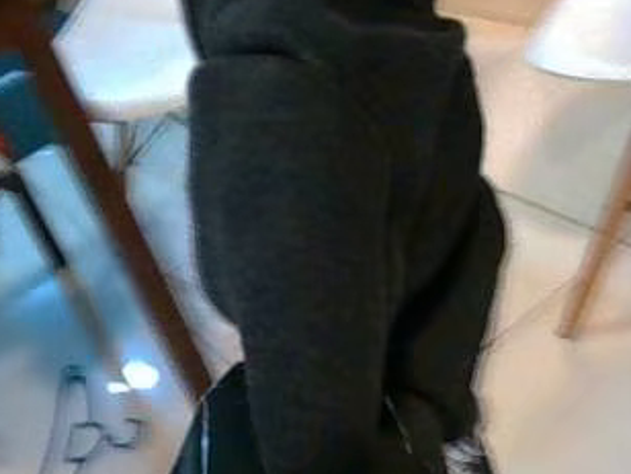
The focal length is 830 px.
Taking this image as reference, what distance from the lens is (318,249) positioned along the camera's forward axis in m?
0.09

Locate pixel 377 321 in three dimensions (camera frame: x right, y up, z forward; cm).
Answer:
(0.6, -0.9, 8.6)

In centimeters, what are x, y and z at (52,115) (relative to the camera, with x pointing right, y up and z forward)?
(-28.0, 12.9, 86.1)

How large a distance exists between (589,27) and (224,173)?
98.5 centimetres

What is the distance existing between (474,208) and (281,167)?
59 millimetres

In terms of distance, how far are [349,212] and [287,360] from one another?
0.02 meters

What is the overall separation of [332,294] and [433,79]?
40 millimetres

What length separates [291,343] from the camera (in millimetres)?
81

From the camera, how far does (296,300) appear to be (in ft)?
0.27

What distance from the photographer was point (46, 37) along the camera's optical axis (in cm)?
82.4

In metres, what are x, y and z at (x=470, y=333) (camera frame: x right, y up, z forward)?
(0.024, -0.015, 0.134)

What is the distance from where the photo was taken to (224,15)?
0.375 feet

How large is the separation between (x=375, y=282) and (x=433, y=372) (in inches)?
1.15

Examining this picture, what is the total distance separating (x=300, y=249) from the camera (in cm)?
8.4

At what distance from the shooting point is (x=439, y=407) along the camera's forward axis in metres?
0.11

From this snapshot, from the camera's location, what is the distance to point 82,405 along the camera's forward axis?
1206mm

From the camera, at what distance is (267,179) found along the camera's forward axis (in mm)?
88

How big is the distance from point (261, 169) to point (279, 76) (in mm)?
15
